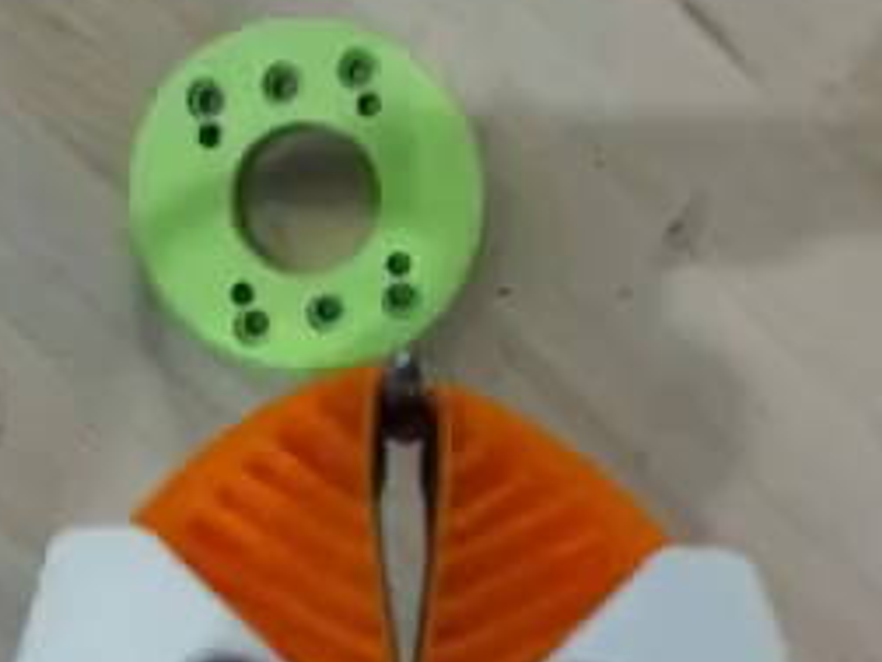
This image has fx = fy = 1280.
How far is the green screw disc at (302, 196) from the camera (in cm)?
31.8
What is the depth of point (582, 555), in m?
0.155
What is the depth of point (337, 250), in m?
0.335
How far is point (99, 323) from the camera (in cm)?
34.3
